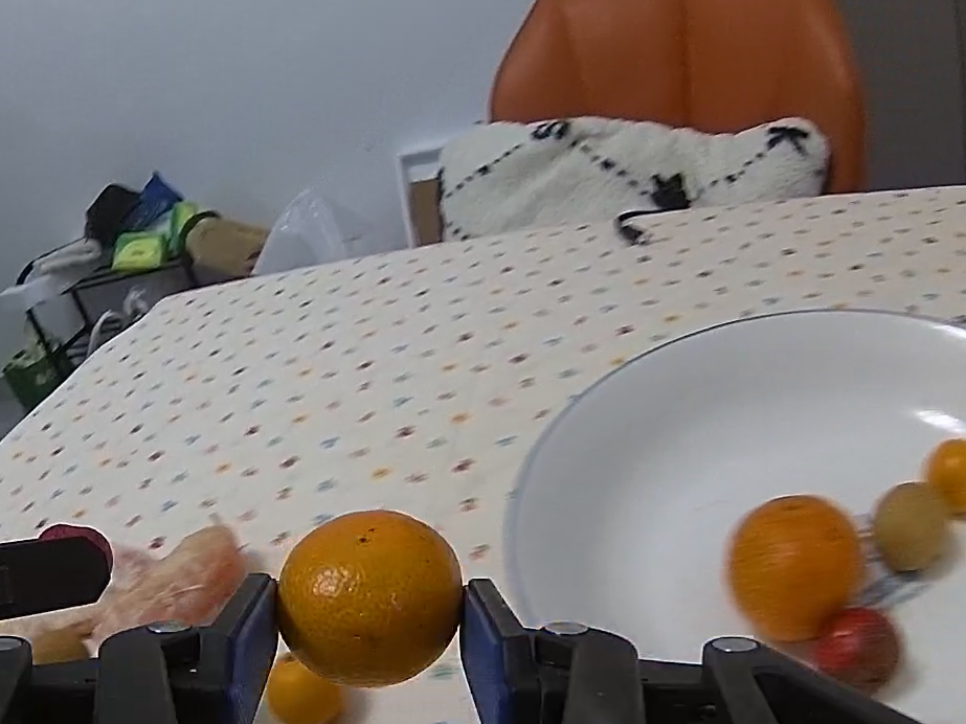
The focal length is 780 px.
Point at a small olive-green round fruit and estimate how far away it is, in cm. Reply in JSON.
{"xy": [913, 519], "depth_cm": 18.7}
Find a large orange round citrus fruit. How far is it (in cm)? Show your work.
Pixel: (372, 585)
Endpoints: (369, 511), (369, 686)
Size in the image = 686 - 511 = 175 px
Actual size ≈ 3.1 cm
Depth = focal length × actual size / size in the image = 780 × 3.1 / 175 = 13.8 cm
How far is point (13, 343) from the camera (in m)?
2.513
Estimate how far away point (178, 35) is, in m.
1.748
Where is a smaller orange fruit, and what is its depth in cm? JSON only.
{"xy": [965, 476], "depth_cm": 19.5}
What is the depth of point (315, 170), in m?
1.859
